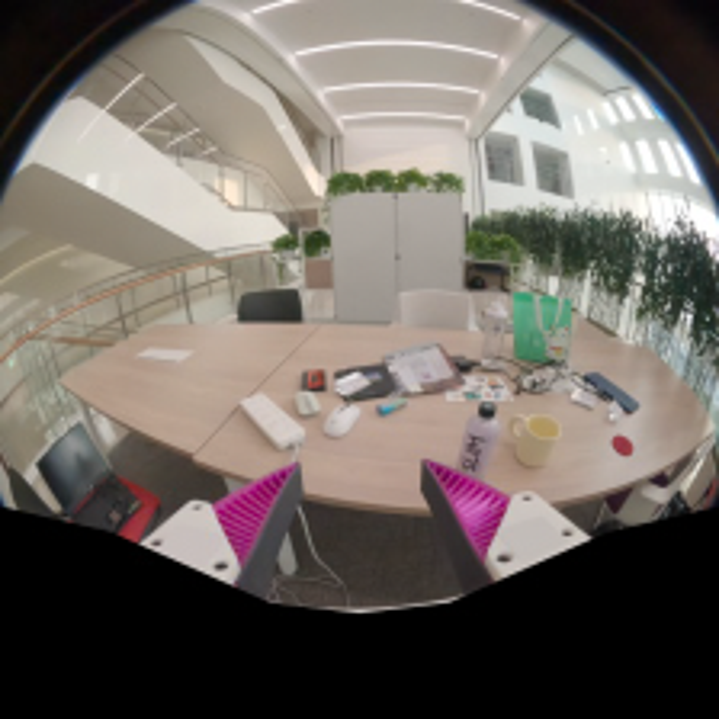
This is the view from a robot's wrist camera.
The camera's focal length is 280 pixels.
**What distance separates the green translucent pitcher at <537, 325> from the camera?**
90 centimeters

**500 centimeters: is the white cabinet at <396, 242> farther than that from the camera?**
no

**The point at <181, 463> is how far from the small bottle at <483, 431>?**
218 centimeters

